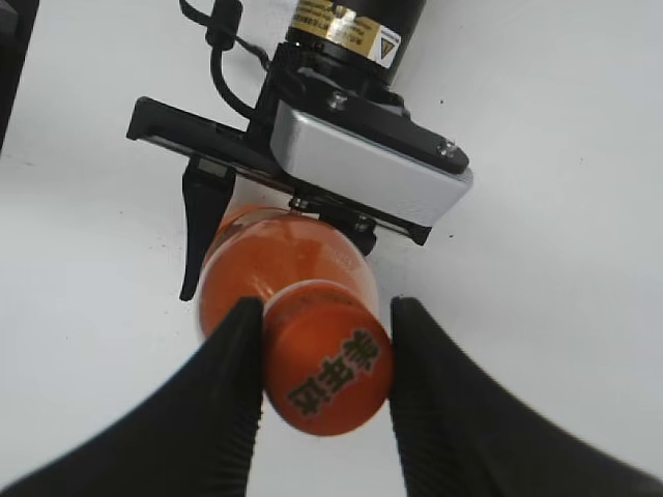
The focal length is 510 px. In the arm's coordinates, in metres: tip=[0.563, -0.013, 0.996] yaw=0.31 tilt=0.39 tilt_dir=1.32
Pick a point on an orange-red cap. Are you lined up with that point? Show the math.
Orange-red cap: at (330, 373)
Spot straight below the gripper: (328, 336)
Offset right in the image ≈ -0.004 m
Offset up in the image ≈ -0.002 m
Image right, in the arm's axes = (cos(yaw), sin(yaw)) = (cos(0.31), sin(0.31)) = (0.952, 0.305)
Image up, in the arm's axes = (-sin(yaw), cos(yaw)) = (-0.305, 0.952)
Move = offset right × image right + offset up × image up = -0.004 × (0.952, 0.305) + (-0.002) × (-0.305, 0.952) = (-0.003, -0.003) m
Target = tip + move = (0.563, -0.013) + (-0.003, -0.003) = (0.560, -0.016) m
Length of the move = √((-0.003)² + (-0.003)²) = 0.004 m
Lined up (within 0.02 m)? 0.004 < 0.02, so yes
